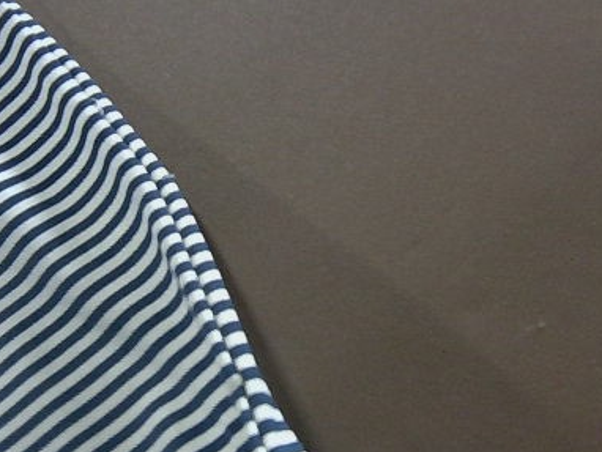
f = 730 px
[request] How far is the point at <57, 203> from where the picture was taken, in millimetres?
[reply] That's 222 mm.
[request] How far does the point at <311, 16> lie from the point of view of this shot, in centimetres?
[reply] Approximately 22.2 cm.
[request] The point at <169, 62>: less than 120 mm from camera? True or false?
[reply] False.
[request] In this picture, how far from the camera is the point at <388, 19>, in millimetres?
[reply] About 217 mm from the camera.
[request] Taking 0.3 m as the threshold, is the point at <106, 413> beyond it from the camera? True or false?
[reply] False.
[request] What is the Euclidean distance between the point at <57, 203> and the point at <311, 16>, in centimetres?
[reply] It comes to 9.6 cm.
